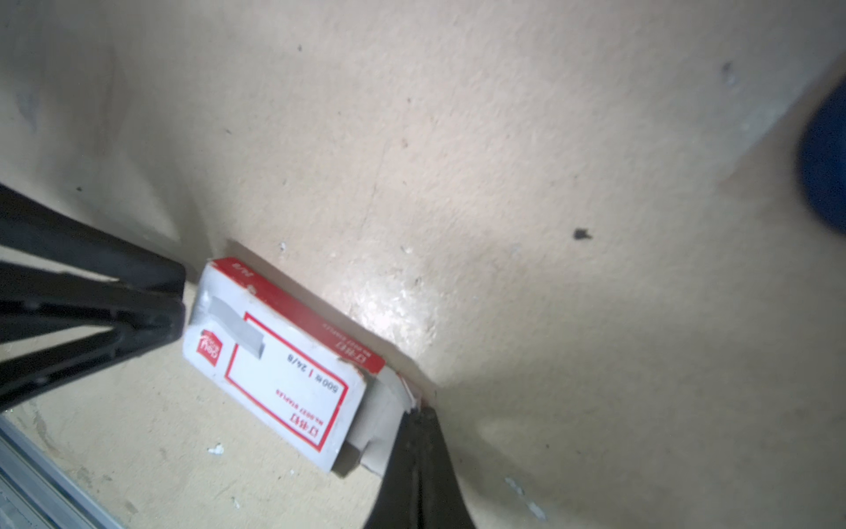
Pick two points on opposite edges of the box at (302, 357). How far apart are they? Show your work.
True span ≈ 4.1 cm
Endpoints: (261, 419), (327, 322)
Span in pixels = √((327 - 261)² + (419 - 322)²) = 117 px
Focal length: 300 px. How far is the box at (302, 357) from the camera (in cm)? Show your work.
Distance = focal length · true span / span in pixels = 300 · 4.1 / 117 = 10.5 cm
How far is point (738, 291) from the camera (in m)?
0.072
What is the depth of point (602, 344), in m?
0.082
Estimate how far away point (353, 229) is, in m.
0.099
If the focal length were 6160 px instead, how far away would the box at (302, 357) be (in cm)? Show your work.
Distance = focal length · true span / span in pixels = 6160 · 4.1 / 117 = 215.9 cm
